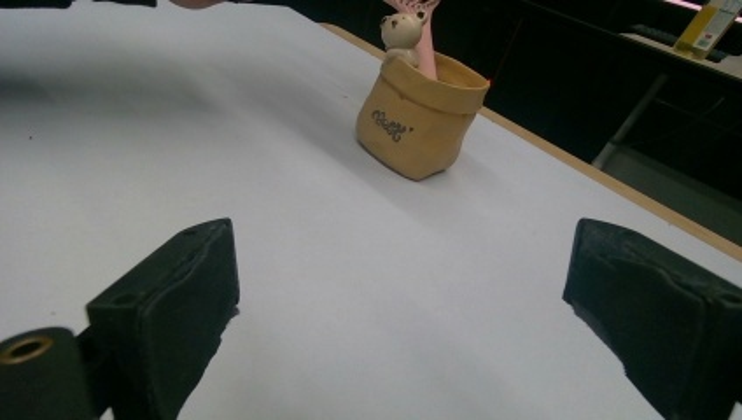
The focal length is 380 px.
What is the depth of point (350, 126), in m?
0.337
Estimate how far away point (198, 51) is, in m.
0.379
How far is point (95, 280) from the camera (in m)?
0.159
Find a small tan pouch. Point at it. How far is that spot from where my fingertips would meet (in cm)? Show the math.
Where the fingertips would meet: at (400, 232), depth ~ 11.2 cm
Small tan pouch: at (419, 111), depth ~ 26.0 cm
Forward = object depth - fingertip depth = 26.0 - 11.2 = 14.8 cm
Right of the fingertips ~ 2.5 cm
Down from the fingertips ~ -7.4 cm
Straight-line distance = sqrt(forward**2 + right**2 + down**2) = sqrt(14.8**2 + 2.5**2 + (-7.4)**2) = 16.7 cm
